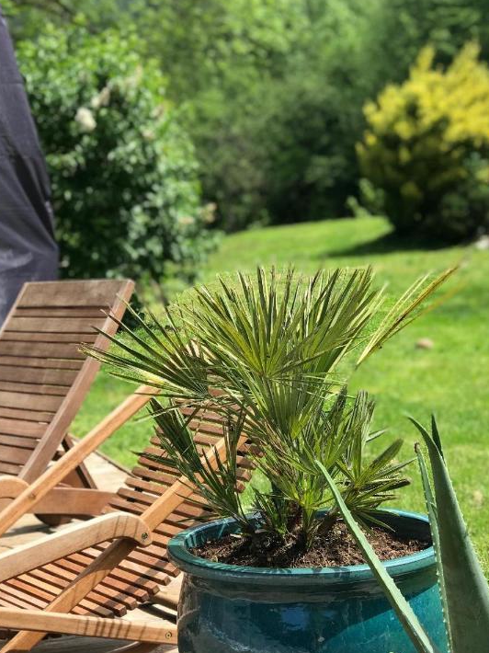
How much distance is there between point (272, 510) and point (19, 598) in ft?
3.68

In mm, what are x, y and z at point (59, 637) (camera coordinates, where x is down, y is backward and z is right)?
(960, -3328, -571)

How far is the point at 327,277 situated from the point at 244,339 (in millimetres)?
315

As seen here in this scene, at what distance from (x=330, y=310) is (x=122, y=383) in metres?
6.45

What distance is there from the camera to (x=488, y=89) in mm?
15113

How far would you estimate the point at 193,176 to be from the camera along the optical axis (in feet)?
33.6

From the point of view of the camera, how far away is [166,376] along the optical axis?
231 centimetres

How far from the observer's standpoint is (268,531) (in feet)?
7.94

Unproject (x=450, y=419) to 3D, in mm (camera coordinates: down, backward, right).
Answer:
(579, -6686, 1281)

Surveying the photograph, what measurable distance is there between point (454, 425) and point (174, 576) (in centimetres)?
380

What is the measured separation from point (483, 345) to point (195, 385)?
23.8 feet

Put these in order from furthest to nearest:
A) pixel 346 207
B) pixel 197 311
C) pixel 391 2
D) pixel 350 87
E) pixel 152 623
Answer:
pixel 391 2
pixel 350 87
pixel 346 207
pixel 152 623
pixel 197 311

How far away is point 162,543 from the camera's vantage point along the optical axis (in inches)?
123

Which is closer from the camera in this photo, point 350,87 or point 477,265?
point 477,265

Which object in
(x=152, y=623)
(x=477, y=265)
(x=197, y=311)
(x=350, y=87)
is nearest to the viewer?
(x=197, y=311)

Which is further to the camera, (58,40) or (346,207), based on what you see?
(346,207)

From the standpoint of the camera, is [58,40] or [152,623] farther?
[58,40]

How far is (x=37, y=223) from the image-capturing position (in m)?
6.43

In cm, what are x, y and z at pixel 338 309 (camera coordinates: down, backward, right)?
(-3, -220, 19)

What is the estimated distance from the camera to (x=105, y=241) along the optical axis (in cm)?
910

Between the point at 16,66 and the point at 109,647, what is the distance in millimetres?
3905

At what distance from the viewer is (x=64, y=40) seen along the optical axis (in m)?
9.54

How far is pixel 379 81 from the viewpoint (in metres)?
32.1
